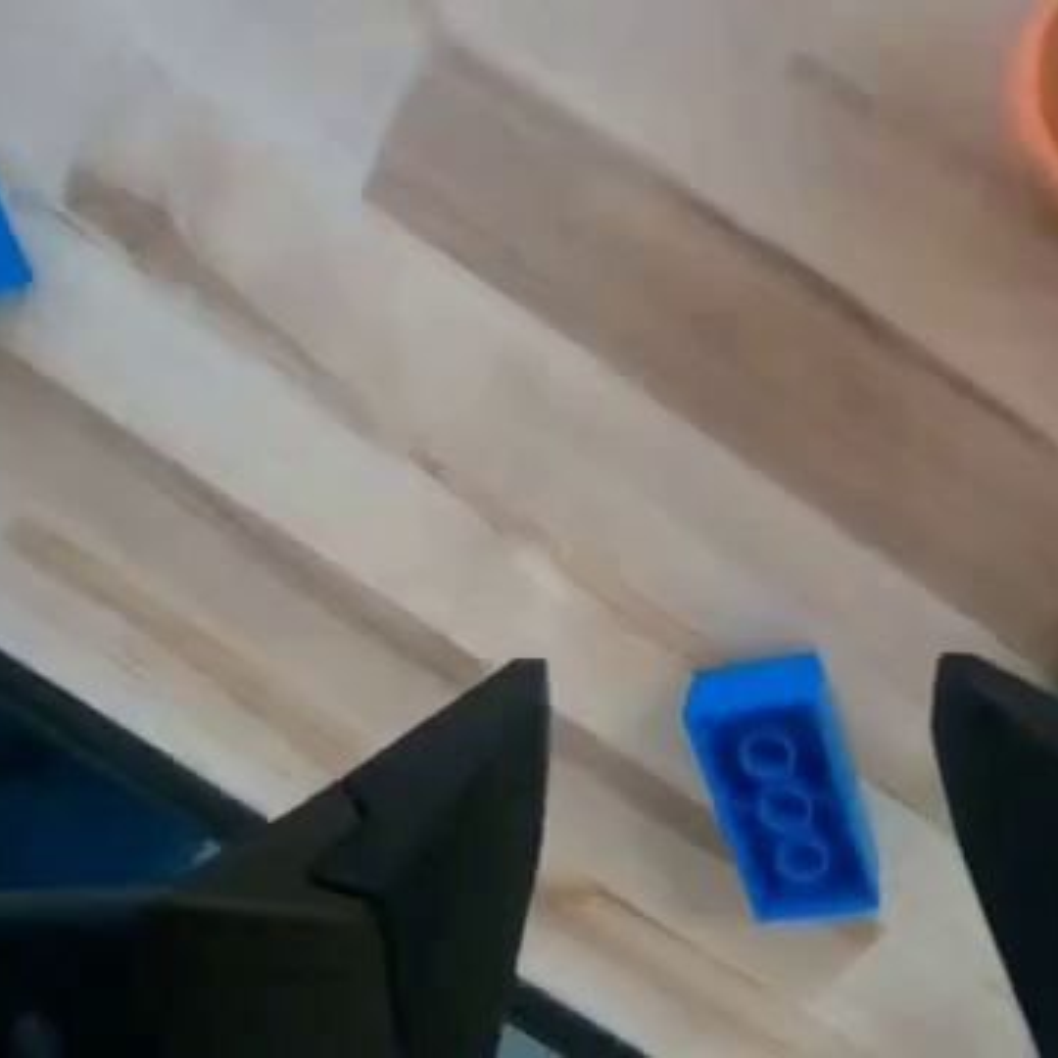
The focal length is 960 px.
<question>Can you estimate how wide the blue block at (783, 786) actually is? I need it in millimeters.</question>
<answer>Looks like 35mm.</answer>
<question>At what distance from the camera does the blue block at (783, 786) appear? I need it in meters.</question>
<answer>0.227m from the camera.</answer>
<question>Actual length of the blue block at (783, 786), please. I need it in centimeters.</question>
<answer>Looks like 6.7cm.</answer>
